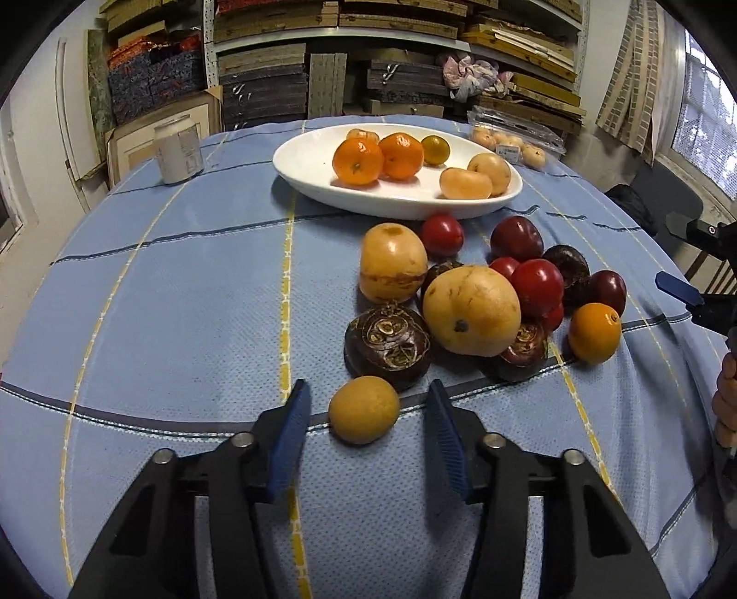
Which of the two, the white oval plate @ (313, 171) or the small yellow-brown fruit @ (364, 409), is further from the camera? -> That's the white oval plate.
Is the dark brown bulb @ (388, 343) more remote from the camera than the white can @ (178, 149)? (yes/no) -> no
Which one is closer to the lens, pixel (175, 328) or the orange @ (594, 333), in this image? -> That's the orange @ (594, 333).
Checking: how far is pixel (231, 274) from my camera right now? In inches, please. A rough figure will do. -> About 7in from the camera.
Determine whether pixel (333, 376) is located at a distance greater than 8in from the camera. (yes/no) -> no
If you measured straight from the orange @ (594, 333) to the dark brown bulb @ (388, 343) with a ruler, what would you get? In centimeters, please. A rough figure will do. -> 12cm
